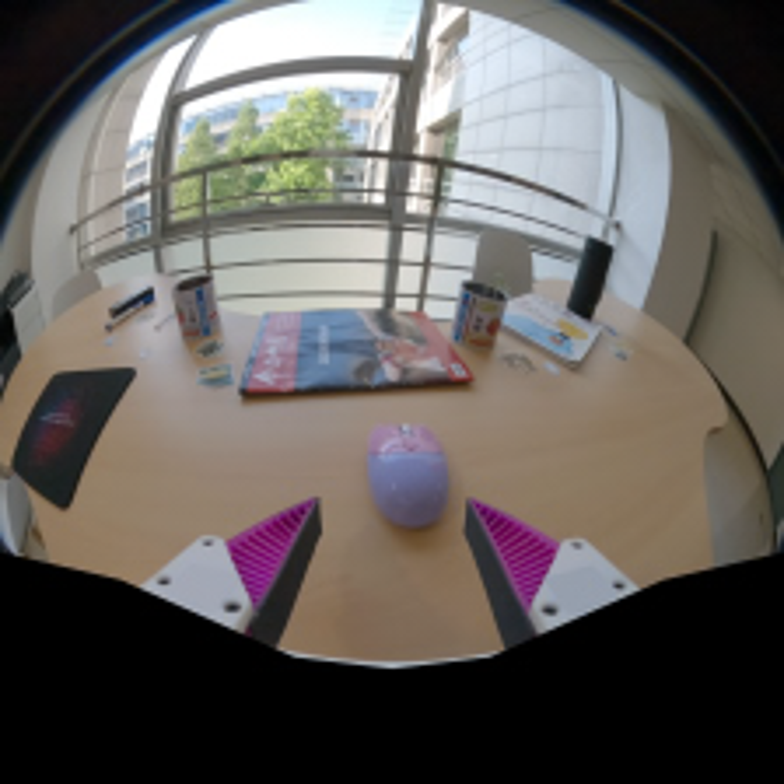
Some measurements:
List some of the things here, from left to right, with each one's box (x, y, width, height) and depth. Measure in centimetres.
printed mug: [172, 276, 48, 60]; 36.1 cm
magazine: [238, 308, 234, 88]; 39.5 cm
purple computer mouse: [368, 424, 80, 104]; 22.7 cm
printed mug: [452, 280, 56, 66]; 40.5 cm
white chair: [472, 228, 60, 70]; 129.7 cm
white booklet: [504, 294, 98, 74]; 55.4 cm
black cylindrical speaker: [567, 238, 45, 80]; 55.1 cm

